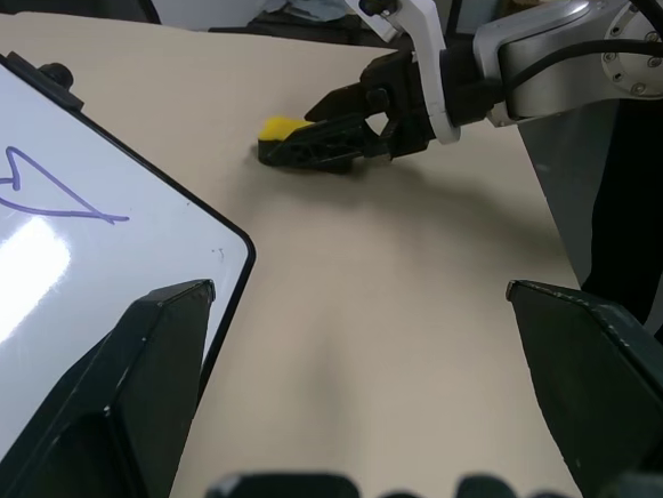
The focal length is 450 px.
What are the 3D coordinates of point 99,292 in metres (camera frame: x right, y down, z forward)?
(-0.090, 0.017, 0.172)

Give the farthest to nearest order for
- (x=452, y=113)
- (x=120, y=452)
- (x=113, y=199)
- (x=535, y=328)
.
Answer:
(x=452, y=113), (x=113, y=199), (x=535, y=328), (x=120, y=452)

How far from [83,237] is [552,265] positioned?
0.865ft

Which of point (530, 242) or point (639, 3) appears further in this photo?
point (530, 242)

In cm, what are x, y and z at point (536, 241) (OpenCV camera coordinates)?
(13.7, -0.5, 30.1)

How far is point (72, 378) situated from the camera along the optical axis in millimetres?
62

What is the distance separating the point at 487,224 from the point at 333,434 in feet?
0.61

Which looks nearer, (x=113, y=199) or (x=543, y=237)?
(x=113, y=199)

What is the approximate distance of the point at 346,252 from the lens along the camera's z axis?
0.914ft

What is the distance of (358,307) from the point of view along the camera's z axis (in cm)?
24.7

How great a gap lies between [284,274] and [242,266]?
3.4cm

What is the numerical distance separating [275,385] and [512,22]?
0.777ft

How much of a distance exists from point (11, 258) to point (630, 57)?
291 millimetres

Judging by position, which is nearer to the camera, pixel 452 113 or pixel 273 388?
pixel 273 388

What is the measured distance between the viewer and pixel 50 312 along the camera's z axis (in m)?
0.16

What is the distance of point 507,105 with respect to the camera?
0.27 meters

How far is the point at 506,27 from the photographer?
0.832 ft

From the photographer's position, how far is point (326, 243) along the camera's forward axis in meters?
0.28

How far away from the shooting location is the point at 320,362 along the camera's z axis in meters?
0.22

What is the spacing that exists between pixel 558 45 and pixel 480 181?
0.12 metres

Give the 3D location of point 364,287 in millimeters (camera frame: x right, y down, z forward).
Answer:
(19, 22, 259)

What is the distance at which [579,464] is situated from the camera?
7.5cm

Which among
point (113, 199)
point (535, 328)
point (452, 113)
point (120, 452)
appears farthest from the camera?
point (452, 113)
